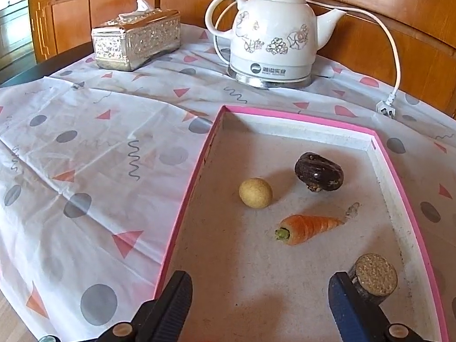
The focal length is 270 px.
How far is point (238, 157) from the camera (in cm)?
27.2
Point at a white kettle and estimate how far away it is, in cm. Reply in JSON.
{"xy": [273, 37], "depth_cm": 35.3}
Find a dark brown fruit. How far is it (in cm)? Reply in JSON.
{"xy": [318, 172], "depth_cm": 22.9}
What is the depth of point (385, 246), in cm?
21.8
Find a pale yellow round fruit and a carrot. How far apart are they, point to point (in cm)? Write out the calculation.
Pale yellow round fruit: pixel (256, 192), depth ~ 21.6 cm
Carrot: pixel (308, 228), depth ~ 20.0 cm
Offset in the image plane ~ 4.7 cm
Depth offset = 21.6 - 20.0 = 1.6 cm
Straight-line distance = sqrt(offset in the image plane**2 + depth offset**2) = sqrt(4.7**2 + 1.6**2) = 5.0 cm
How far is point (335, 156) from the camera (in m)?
0.30
